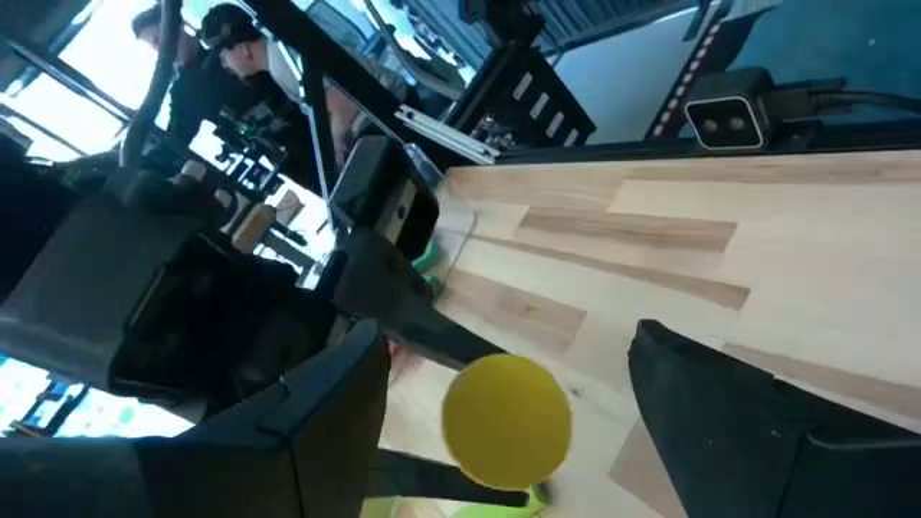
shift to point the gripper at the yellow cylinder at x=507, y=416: 0.1 centimetres to the left, then 1.1 centimetres down
